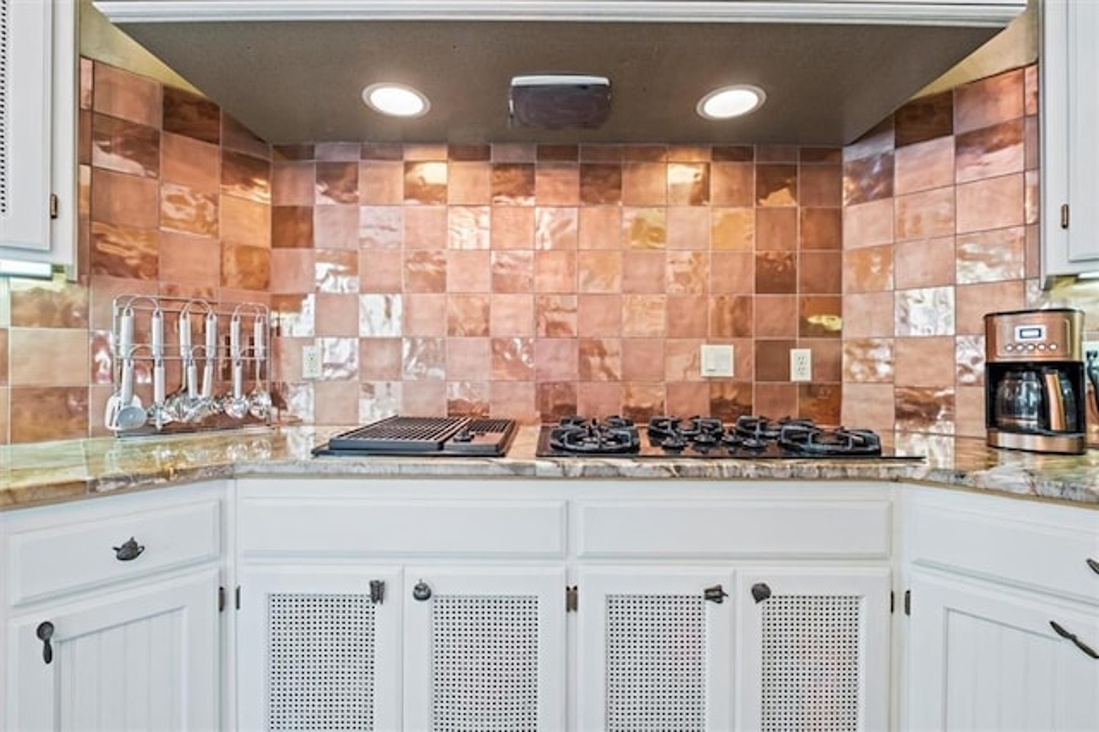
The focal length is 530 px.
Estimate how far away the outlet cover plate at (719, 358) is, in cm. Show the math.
Endpoints: (699, 360), (734, 360)
Physical size ≈ 11.8 cm
Size in the image = 734 - 699 = 35 px
Depth = focal length * physical size / size in the image = 530 * 11.8 / 35 = 178.7 cm
